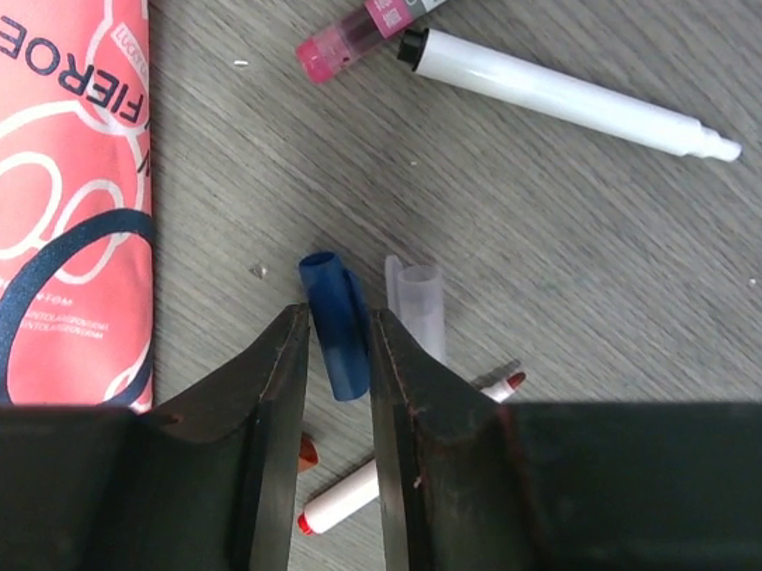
Query: Which side edge, left or right, could the pink cloth at (30, 223) reach only after the longer sideways trip?
[A] right
[B] left
Result: A
Query: If the image were mistakenly rotated 180 degrees, which side of centre would the pink cloth at (30, 223) land on, left or right?
[A] right
[B] left
Result: A
